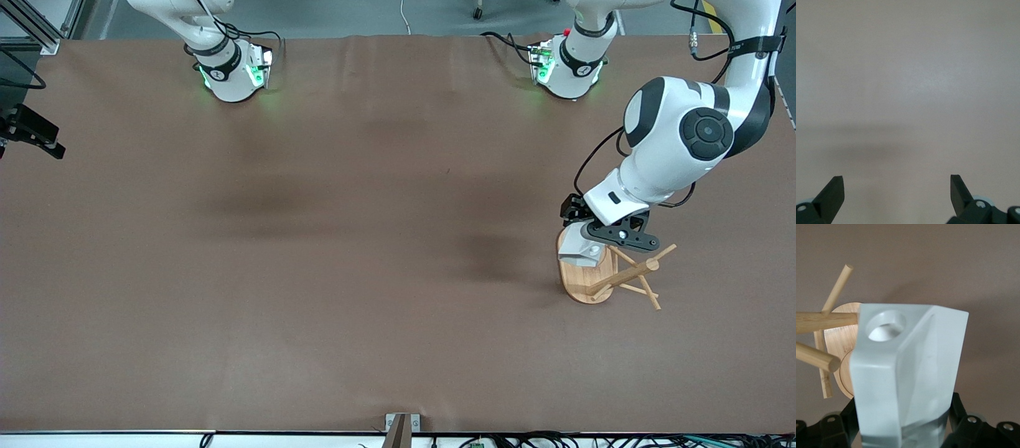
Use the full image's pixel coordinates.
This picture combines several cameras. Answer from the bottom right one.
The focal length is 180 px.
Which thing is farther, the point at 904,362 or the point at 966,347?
the point at 966,347

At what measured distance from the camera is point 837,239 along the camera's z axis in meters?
0.369

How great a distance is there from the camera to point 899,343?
0.088 metres

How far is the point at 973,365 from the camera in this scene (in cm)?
38.9

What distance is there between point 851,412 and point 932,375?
0.061m

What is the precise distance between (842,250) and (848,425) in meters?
0.353

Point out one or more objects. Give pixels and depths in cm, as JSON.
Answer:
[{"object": "cup", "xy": [907, 378], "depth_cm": 10.5}, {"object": "peg", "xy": [811, 322], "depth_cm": 21.0}]

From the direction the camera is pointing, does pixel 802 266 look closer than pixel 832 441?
No

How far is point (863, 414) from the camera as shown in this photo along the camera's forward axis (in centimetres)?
9.8

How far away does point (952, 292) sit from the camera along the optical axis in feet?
1.223

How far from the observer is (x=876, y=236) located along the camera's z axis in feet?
1.198

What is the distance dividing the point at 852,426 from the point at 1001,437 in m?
0.095

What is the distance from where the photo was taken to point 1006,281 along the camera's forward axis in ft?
1.202

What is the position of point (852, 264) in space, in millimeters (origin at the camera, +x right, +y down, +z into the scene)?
(-112, -144, 374)

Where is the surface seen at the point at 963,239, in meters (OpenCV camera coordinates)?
(0.112, -0.195, 0.360)

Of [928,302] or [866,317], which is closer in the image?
[866,317]

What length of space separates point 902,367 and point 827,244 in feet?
1.236

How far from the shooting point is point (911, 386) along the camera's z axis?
11.5cm
